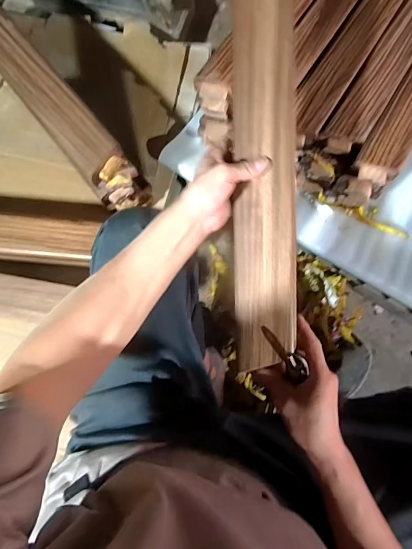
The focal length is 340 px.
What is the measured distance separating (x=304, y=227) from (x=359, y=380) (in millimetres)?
393

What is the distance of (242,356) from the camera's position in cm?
45.9

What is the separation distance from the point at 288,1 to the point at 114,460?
0.61 m

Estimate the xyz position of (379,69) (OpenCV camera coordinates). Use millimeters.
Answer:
(342, -403, 596)

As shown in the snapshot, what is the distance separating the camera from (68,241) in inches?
27.00

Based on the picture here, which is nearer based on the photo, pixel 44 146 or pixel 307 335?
pixel 307 335

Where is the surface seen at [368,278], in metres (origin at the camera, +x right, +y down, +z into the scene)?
(0.350, 0.006, 0.702)

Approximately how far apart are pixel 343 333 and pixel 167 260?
0.61 metres

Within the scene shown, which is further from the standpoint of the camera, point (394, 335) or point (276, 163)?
point (394, 335)

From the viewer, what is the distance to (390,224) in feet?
2.41

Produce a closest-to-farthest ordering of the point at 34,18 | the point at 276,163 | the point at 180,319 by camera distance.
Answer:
the point at 276,163 < the point at 180,319 < the point at 34,18

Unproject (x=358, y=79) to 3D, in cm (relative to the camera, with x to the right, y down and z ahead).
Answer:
(29.9, -38.1, 59.8)

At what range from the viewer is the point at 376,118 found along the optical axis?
583 mm

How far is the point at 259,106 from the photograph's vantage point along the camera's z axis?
1.317 feet

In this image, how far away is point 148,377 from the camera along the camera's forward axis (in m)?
0.51

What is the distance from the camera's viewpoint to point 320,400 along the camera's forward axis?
41.0 cm

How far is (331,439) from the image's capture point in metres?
0.41

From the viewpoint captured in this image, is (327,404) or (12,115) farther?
(12,115)

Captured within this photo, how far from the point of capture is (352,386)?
0.81 m

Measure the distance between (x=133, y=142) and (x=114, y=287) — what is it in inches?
22.83

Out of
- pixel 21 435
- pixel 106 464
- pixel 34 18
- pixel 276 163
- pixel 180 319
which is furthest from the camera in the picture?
pixel 34 18

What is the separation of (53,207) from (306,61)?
71.3 cm

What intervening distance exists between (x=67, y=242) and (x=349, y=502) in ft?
1.98
